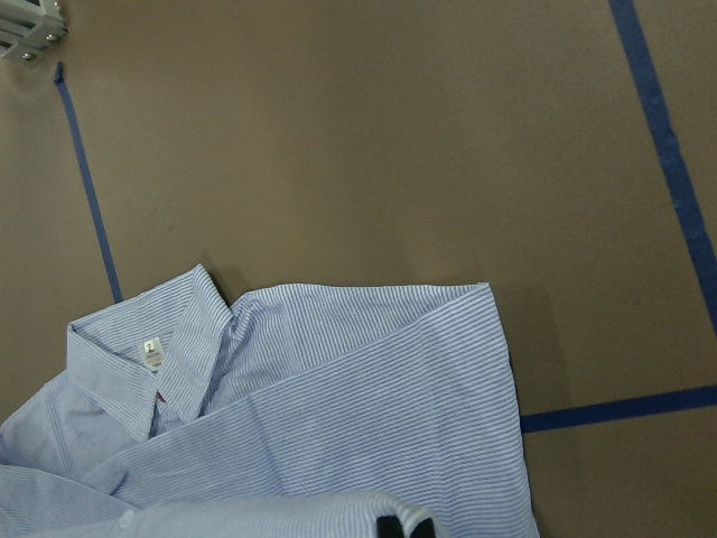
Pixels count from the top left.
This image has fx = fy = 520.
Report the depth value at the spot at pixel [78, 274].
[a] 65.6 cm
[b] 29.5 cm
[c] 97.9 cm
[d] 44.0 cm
[d]
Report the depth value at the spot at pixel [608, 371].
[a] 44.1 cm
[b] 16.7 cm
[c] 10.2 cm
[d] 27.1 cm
[d]
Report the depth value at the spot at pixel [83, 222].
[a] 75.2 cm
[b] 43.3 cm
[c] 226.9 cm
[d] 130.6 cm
[b]
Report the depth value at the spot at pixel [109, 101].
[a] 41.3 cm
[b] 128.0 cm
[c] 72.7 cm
[a]
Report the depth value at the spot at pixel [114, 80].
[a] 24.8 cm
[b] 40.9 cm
[b]
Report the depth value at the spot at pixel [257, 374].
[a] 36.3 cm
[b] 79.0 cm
[a]
